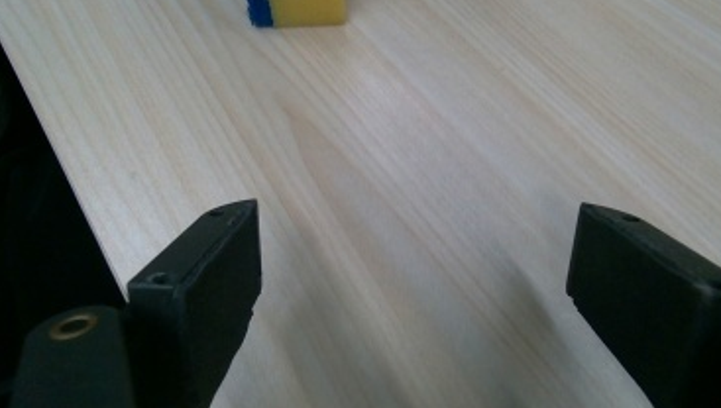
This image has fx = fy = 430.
Range to the spot at pixel 627,283?
Options: 315 millimetres | 75 millimetres | 154 millimetres
Answer:
75 millimetres
Ranking the spot at pixel 281,279 and the spot at pixel 600,0 by distance from the camera, which comes out farther?
Options: the spot at pixel 281,279 | the spot at pixel 600,0
Answer:
the spot at pixel 600,0
Tell me how far into the scene the spot at pixel 578,97 sits, measured from the camera.
Options: 140 millimetres | 224 millimetres
Answer:
140 millimetres
distance the spot at pixel 578,97 and the spot at pixel 281,279
Options: 541 millimetres | 112 millimetres | 246 millimetres
Answer:
112 millimetres
Can you tell if the spot at pixel 517,150 is more than 50 millimetres away from the camera?
Options: Yes | No
Answer:
Yes
